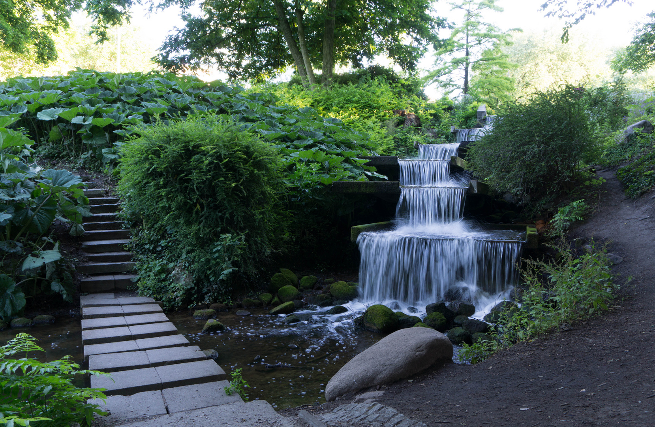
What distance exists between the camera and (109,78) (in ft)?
41.2

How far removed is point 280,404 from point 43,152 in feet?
31.5

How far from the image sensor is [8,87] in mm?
12016

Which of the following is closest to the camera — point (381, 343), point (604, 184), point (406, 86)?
point (381, 343)

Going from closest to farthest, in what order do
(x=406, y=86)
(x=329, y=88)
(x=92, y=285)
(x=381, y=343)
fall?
(x=381, y=343) < (x=92, y=285) < (x=329, y=88) < (x=406, y=86)

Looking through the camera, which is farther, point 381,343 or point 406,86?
point 406,86

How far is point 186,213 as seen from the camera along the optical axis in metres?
6.37

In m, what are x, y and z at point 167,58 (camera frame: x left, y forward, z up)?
(6.87, 17.38, 6.66)

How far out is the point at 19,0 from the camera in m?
20.5

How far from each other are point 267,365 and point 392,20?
15072mm

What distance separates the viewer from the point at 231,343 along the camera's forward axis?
5.07m

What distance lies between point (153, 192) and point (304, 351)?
11.8 ft

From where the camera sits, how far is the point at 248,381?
409 centimetres

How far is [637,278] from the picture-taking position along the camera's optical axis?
4.74 metres

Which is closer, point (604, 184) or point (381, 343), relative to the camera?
point (381, 343)

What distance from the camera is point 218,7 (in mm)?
16734

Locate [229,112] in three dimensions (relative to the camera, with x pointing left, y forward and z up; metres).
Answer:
(2.75, 11.27, 2.81)

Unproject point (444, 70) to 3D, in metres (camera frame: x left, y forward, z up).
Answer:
(-6.58, 22.69, 8.05)

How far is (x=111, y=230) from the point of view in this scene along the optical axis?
7570 millimetres

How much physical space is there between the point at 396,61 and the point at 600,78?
70.6 ft

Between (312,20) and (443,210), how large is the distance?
1150 cm

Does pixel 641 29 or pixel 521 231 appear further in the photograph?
pixel 641 29

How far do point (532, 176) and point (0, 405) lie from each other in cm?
784
